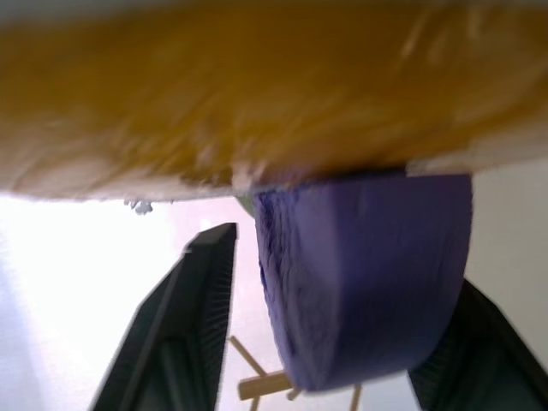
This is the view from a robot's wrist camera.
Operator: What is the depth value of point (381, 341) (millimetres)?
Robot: 62
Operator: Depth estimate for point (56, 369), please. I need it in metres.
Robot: 0.402
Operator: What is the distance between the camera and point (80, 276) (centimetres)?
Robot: 38.6
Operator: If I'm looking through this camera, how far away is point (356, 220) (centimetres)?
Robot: 5.7
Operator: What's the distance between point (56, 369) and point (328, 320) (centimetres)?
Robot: 46.7
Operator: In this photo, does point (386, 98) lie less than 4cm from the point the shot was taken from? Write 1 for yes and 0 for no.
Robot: 0
